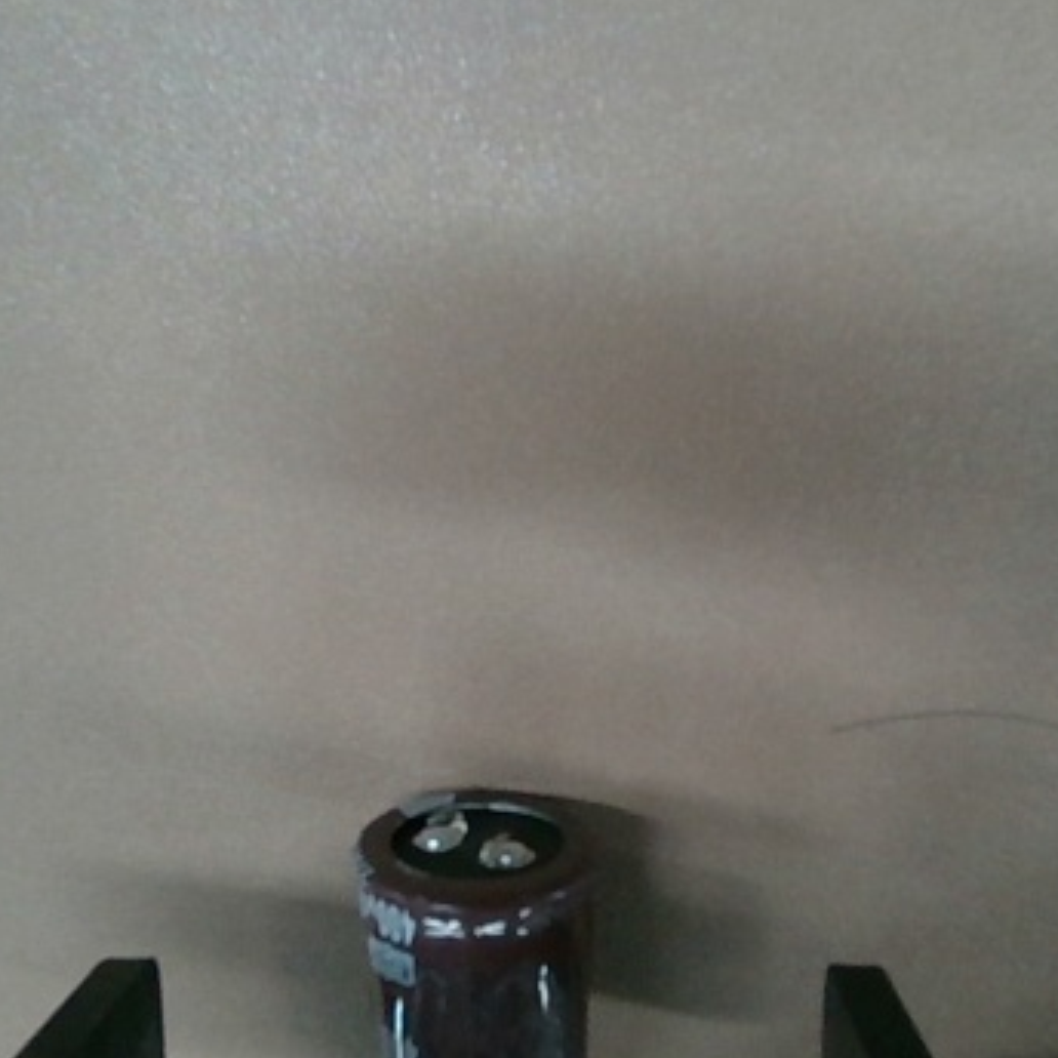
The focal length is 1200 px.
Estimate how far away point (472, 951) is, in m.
0.134
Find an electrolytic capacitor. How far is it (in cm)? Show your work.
Location: (472, 878)
Endpoints: (382, 1050), (585, 1050)
Span in pixels = 585 - 382 = 203 px
True span ≈ 2.5 cm
Distance = focal length × true span / span in pixels = 1200 × 2.5 / 203 = 14.8 cm
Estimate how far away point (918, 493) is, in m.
0.146
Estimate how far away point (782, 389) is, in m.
0.144
